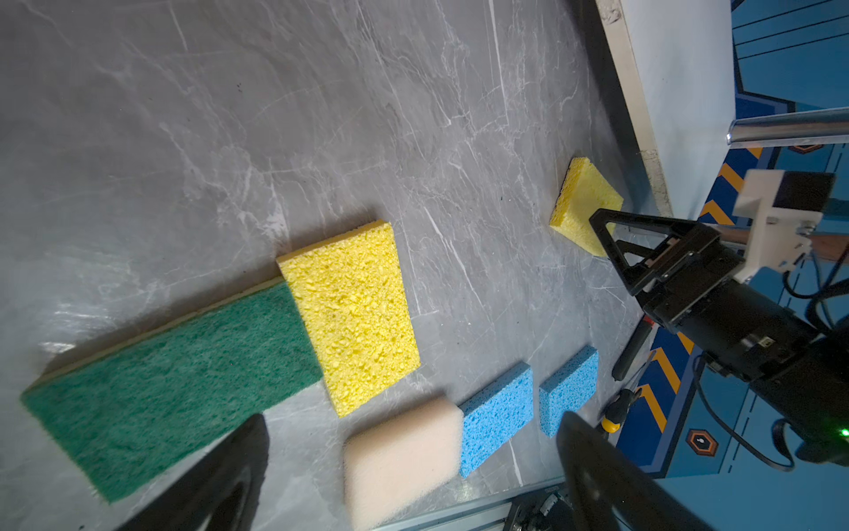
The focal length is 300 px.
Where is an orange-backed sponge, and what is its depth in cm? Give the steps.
Position in the image: (343, 273)
Edges: (310, 337), (406, 300)
Size in pixels = √((406 − 310)² + (337 − 300)²) = 103 px
Physical size ≈ 7.1 cm
Distance from the camera = focal length × physical size / size in pixels = 300 × 7.1 / 103 = 20.7 cm
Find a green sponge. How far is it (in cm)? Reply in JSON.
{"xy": [137, 406], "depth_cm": 14.7}
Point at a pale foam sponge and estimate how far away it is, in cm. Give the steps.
Position in the image: (402, 458)
Edges: (344, 490), (462, 435)
Size in pixels = √((462 − 344)² + (490 − 435)²) = 130 px
Physical size ≈ 11.1 cm
Distance from the camera = focal length × physical size / size in pixels = 300 × 11.1 / 130 = 25.6 cm
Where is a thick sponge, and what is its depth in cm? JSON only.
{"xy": [567, 390], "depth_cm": 41.1}
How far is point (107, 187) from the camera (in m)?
0.140
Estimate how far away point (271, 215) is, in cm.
18.0
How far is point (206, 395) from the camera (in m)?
0.162
